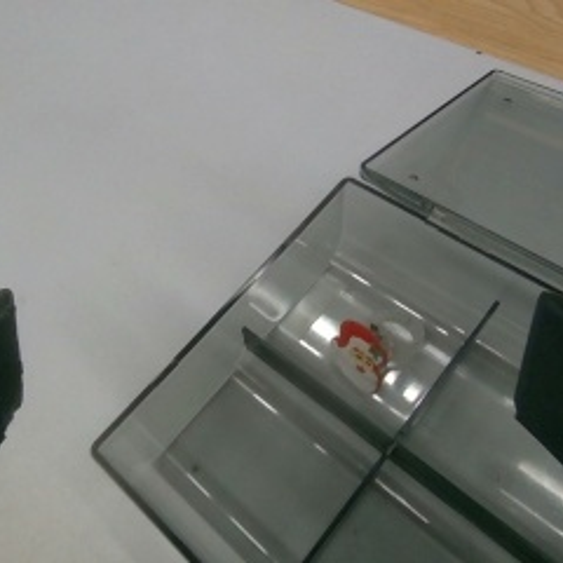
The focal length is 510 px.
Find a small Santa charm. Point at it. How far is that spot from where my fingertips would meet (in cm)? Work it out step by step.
Where the fingertips would meet: at (255, 310), depth ≈ 11.2 cm
Small Santa charm: at (360, 348), depth ≈ 18.4 cm
Ahead = object depth - fingertip depth = 18.4 - 11.2 = 7.2 cm
Right of the fingertips ≈ 4.3 cm
Down from the fingertips ≈ 1.8 cm
Total distance = √(ahead² + right² + down²) = √(7.2² + 4.3² + 1.8²) = 8.6 cm
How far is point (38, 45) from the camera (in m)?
0.32
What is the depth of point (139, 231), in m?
0.24
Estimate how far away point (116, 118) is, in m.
0.28
